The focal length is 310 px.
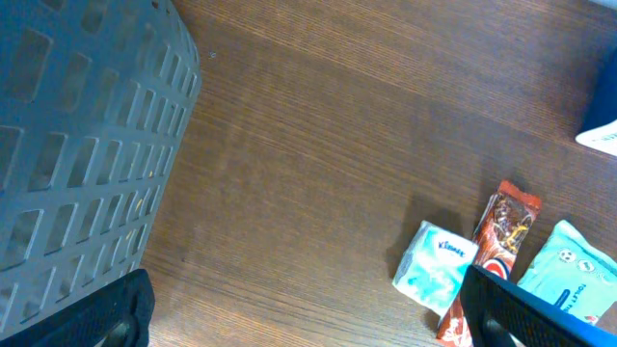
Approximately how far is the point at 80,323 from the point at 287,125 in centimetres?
27.4

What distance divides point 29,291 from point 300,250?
219 mm

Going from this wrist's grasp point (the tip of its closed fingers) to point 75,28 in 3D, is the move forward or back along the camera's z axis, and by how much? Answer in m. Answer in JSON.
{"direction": "forward", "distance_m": 0.033}

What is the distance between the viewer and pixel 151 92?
20.5 centimetres

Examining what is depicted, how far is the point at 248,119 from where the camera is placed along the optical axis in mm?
328

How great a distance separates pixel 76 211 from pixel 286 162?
0.193m

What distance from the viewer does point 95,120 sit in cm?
15.8

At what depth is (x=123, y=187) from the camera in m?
0.211

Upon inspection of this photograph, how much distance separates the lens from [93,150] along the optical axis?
0.165 meters

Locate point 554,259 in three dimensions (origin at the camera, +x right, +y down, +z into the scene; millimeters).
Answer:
(234, 82, 296)

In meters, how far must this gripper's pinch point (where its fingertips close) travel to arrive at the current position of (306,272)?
0.243

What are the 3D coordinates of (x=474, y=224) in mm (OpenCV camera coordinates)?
(173, 52, 325)

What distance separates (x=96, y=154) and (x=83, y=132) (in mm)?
20

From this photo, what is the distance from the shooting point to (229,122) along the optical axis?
0.329 metres

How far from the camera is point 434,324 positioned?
0.326 m

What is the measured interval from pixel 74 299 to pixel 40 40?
160 millimetres

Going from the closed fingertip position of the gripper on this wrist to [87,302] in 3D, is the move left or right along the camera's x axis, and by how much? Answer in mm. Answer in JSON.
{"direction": "left", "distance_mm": 51}

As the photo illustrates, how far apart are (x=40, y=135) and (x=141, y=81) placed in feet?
0.247

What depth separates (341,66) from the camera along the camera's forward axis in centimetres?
32.7

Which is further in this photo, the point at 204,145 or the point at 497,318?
the point at 204,145

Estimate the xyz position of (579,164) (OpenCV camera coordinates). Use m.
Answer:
(0.283, -0.010, 0.324)

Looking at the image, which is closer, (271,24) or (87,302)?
(87,302)

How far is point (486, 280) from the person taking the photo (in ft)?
0.272

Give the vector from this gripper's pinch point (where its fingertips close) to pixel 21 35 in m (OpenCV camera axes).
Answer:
(-0.099, -0.082, 0.012)
